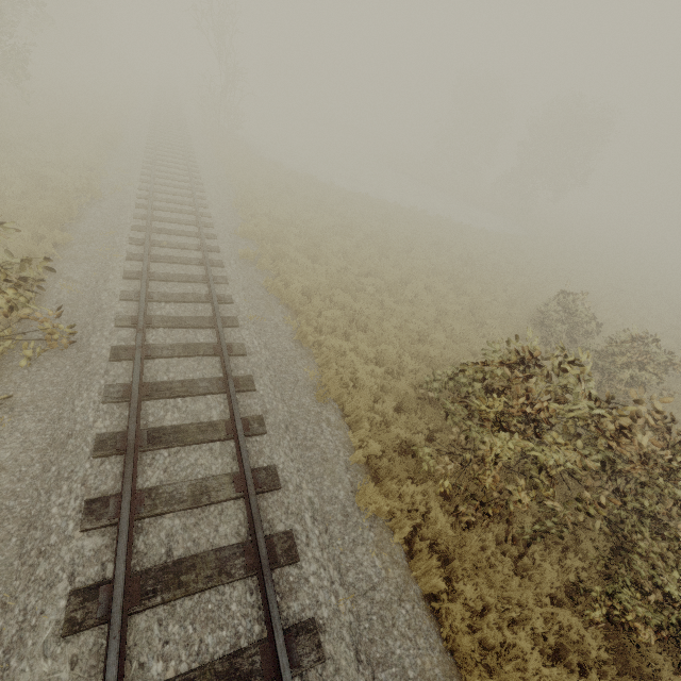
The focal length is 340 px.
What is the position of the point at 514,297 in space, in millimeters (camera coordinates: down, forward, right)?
(-2082, 16453, 8407)

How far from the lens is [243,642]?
3740 millimetres

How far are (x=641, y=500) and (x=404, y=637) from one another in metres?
4.28

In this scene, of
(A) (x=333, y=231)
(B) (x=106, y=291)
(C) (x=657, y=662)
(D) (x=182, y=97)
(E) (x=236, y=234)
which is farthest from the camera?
(D) (x=182, y=97)

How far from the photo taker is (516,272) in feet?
63.4

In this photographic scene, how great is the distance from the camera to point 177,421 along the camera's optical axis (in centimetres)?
567

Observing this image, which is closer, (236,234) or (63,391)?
(63,391)

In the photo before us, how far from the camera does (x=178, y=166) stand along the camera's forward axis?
1684cm

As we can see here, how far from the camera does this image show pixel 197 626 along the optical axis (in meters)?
3.74

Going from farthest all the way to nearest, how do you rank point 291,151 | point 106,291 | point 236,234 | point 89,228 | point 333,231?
point 291,151 > point 333,231 > point 236,234 > point 89,228 > point 106,291

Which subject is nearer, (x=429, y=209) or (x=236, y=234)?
(x=236, y=234)

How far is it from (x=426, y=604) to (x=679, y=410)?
1191cm

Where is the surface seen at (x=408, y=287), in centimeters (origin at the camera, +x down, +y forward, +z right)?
(-208, 1343, 266)

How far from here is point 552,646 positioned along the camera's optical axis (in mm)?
5031

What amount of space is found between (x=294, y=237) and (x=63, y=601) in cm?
1309

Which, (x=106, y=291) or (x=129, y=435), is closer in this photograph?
(x=129, y=435)

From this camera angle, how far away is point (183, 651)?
11.7ft

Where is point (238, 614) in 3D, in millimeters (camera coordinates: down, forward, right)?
(3153, 3918, -1169)

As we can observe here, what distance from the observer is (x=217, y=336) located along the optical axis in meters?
7.53
